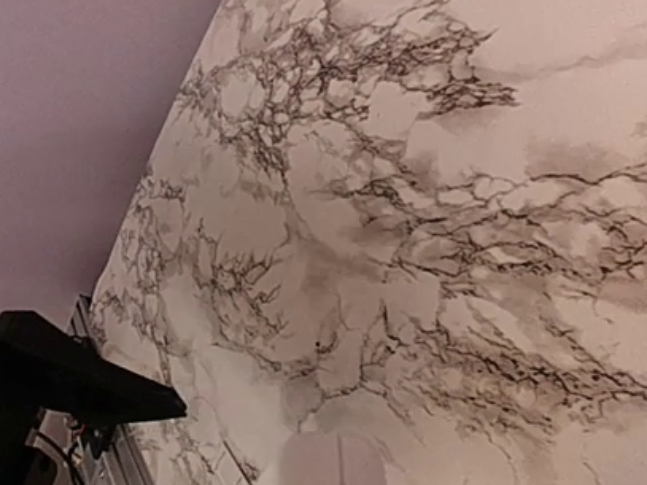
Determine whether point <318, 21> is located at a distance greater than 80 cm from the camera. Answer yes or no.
No
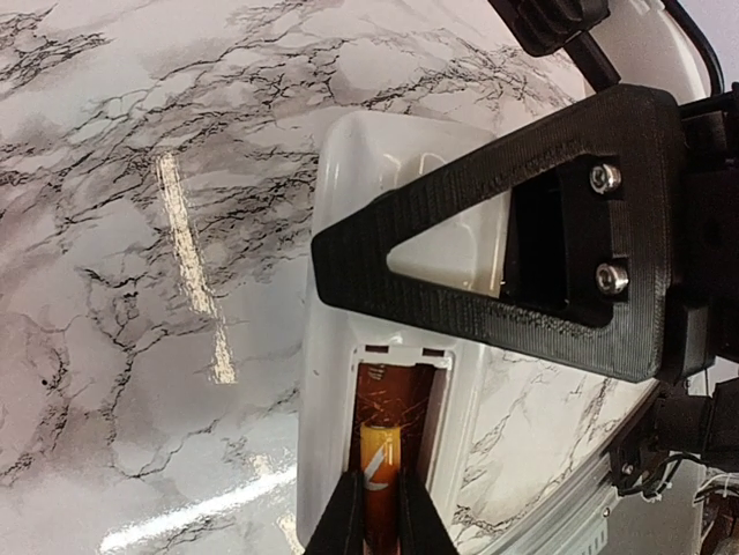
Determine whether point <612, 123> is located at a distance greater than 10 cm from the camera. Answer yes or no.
No
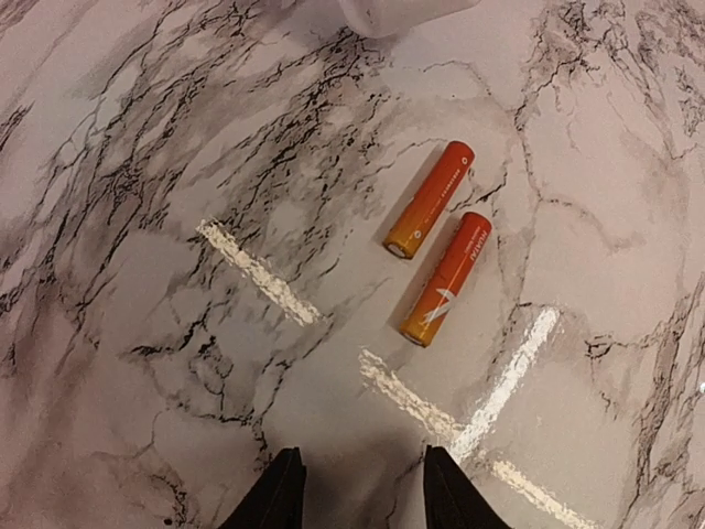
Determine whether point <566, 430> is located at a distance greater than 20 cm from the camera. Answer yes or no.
No
